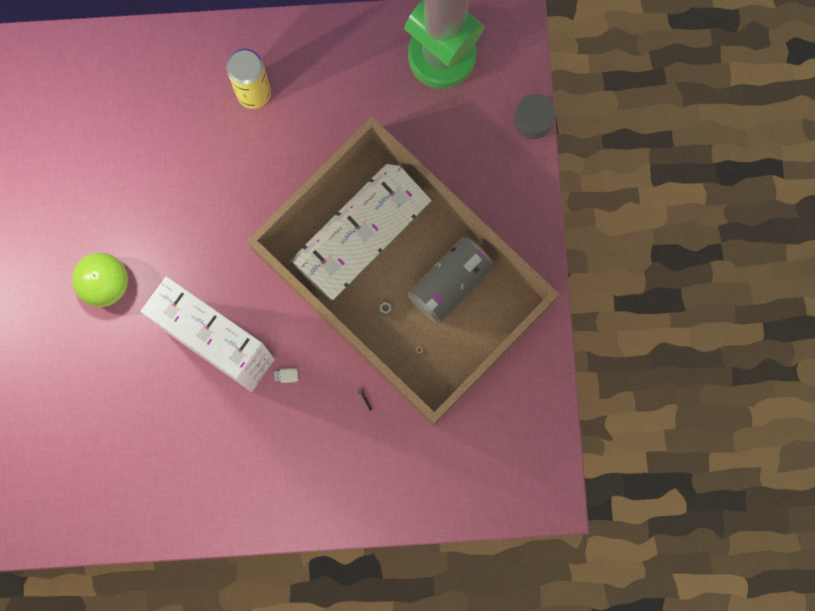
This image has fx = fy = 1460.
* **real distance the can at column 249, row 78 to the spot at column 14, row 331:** 0.52 m
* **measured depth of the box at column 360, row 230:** 2.11 m
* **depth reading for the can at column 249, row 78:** 2.09 m
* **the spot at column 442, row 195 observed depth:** 2.14 m
